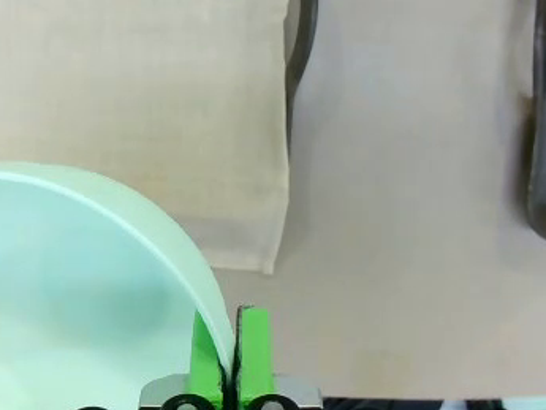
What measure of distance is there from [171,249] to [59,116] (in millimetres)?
307

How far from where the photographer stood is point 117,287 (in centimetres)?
16.6

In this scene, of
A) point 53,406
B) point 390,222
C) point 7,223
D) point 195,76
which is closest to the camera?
point 7,223

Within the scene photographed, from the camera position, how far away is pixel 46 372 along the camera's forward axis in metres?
0.175

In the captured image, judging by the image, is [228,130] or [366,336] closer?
[228,130]

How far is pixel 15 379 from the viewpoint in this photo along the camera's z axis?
0.566 ft

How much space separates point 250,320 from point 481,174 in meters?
0.323

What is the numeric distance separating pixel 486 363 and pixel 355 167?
0.687 ft

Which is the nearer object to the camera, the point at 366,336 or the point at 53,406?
the point at 53,406

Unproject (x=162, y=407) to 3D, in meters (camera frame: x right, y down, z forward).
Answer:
(-0.022, 0.041, 0.110)

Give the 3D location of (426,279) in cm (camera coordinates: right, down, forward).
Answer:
(12.0, 5.8, 43.8)

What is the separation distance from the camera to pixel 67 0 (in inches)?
14.73

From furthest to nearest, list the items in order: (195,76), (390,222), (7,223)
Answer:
(390,222) > (195,76) > (7,223)

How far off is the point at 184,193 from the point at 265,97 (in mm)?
88

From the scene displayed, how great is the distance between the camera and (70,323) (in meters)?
0.173

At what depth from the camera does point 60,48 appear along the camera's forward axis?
384 millimetres

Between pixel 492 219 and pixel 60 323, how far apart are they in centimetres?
34.7

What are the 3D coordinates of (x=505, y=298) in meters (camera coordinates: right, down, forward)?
(0.191, 0.077, 0.442)

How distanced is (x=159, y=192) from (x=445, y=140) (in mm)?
211

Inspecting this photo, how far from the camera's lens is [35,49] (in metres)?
0.384

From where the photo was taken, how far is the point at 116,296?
0.168 m

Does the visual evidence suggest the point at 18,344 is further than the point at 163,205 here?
No

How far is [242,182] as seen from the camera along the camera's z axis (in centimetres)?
39.4
